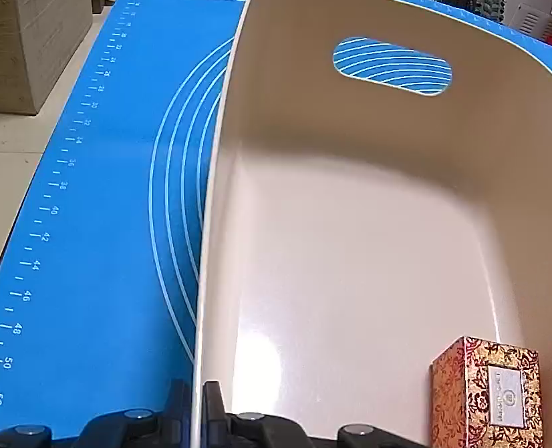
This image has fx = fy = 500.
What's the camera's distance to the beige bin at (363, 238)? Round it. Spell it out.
thirty-one centimetres
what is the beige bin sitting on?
the beige bin is on a blue mat with white markings.
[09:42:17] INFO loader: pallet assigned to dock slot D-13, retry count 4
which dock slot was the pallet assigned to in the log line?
D-13
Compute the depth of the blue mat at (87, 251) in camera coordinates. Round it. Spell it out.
twenty-six centimetres
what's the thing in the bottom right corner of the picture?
a small patterned box
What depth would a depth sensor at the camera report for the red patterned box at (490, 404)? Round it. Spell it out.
twenty-one centimetres
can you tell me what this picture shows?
a beige plastic bin with a small red and gold floral box inside, sitting on a blue mat with white ruler marks and curved lines, with black gripper parts along the bottom edge.
